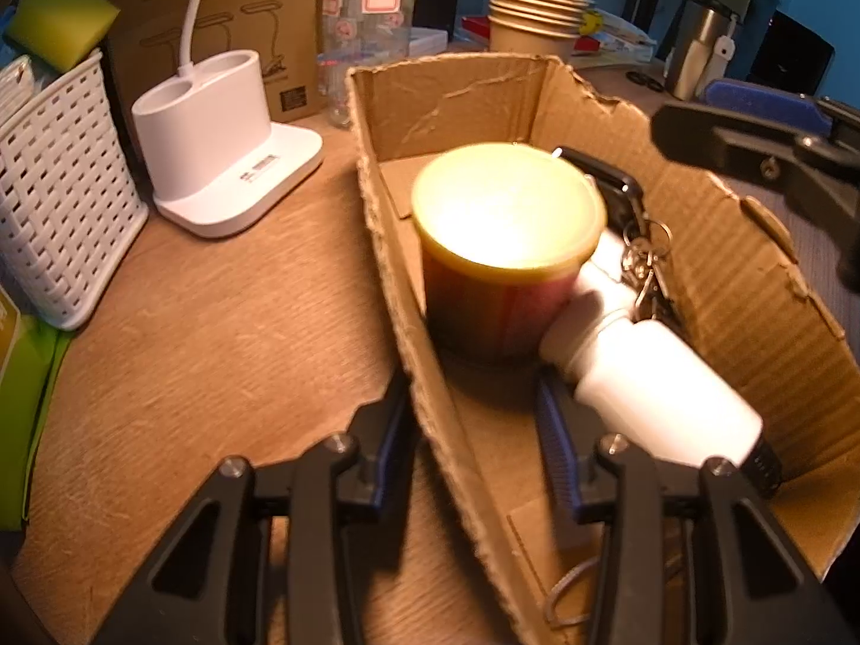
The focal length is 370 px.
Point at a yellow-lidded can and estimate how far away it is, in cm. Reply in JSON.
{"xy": [509, 223], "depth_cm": 9.4}
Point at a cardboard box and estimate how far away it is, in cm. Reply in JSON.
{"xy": [770, 336], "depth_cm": 10.4}
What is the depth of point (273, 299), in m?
0.142
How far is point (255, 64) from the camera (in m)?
0.162
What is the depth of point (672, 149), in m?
0.087
